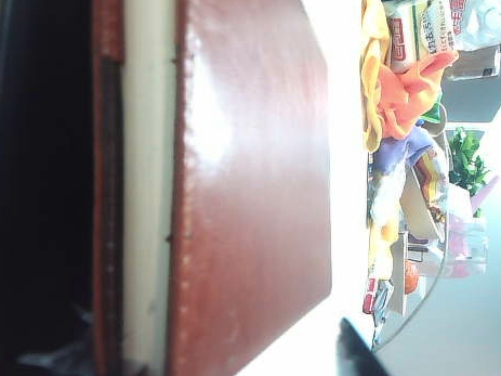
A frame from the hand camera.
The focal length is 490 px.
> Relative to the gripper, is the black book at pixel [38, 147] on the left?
yes
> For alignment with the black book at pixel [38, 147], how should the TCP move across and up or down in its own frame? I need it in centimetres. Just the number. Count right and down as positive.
-4.1, -2.7
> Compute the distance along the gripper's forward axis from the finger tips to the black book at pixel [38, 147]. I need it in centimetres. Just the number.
2.6
